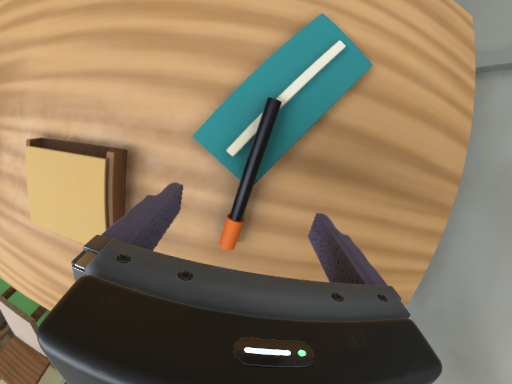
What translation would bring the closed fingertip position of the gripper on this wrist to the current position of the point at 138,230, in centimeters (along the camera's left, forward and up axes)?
(4.9, -8.7, -0.2)

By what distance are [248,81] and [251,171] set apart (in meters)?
0.10

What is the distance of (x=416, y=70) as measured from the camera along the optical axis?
236 mm

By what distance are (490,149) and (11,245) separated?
129.0 cm

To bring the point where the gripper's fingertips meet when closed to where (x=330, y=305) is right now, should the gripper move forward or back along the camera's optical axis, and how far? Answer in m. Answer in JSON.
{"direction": "back", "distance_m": 0.121}

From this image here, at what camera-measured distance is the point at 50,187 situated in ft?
0.73

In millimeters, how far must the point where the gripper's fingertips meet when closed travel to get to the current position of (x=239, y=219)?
77

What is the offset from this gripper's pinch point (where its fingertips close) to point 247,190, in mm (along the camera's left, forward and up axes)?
(3, 63, 18)

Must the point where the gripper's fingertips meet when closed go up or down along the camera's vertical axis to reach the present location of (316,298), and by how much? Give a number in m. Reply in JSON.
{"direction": "down", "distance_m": 0.018}

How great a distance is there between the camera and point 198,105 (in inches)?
9.66

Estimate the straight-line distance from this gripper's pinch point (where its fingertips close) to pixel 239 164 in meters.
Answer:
0.09

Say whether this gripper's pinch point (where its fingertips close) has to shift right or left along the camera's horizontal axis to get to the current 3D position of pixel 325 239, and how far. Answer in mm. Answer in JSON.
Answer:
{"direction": "right", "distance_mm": 56}

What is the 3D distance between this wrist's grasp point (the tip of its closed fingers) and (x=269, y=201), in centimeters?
9.6

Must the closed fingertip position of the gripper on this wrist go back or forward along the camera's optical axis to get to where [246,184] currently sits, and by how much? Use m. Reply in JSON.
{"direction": "forward", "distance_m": 0.060}

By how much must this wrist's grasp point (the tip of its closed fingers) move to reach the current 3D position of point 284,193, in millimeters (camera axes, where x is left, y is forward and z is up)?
(-41, 92, 15)

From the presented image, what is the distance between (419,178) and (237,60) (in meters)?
0.30

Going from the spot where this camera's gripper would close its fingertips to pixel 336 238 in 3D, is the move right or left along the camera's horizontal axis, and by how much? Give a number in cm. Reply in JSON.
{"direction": "right", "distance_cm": 6.0}

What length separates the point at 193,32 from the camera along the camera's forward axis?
0.723 feet

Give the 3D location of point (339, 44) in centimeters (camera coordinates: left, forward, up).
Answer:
(-9.7, 21.6, 17.1)

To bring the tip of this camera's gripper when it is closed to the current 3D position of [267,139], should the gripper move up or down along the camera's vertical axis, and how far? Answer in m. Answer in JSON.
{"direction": "up", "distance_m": 0.071}
